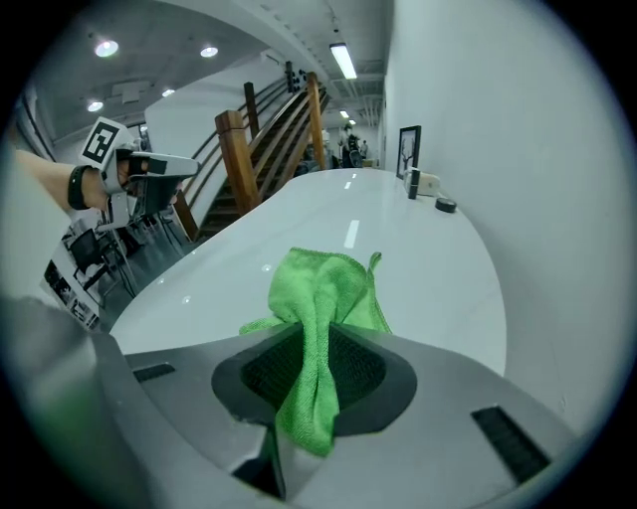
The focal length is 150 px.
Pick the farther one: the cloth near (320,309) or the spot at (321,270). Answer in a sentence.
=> In this photo, of the cloth near (320,309) and the spot at (321,270), the more distant one is the spot at (321,270).
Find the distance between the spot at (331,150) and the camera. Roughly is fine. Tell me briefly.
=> The depth of the spot at (331,150) is 323 cm.
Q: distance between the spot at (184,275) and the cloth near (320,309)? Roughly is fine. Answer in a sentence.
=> The spot at (184,275) and the cloth near (320,309) sit about 23 cm from each other.
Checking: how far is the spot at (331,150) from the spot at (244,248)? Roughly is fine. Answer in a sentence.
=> A string stretched from the spot at (331,150) to the spot at (244,248) would measure 389 cm.
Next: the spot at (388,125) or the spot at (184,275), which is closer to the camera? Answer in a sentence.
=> Between the spot at (388,125) and the spot at (184,275), the lens is nearest to the spot at (184,275).
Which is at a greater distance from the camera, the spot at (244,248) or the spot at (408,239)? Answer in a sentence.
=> In terms of distance to the camera, between the spot at (244,248) and the spot at (408,239) the larger belongs to the spot at (244,248).
